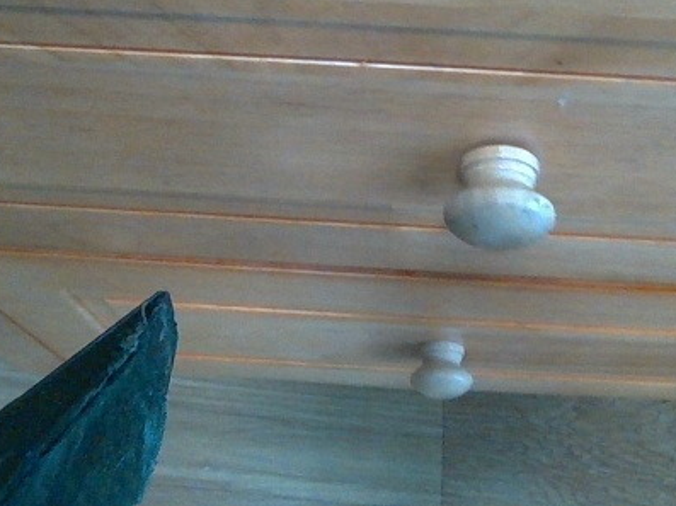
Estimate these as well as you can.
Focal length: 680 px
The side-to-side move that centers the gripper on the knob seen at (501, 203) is 1.6 cm right.
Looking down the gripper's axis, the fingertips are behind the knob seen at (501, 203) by 4.3 cm.
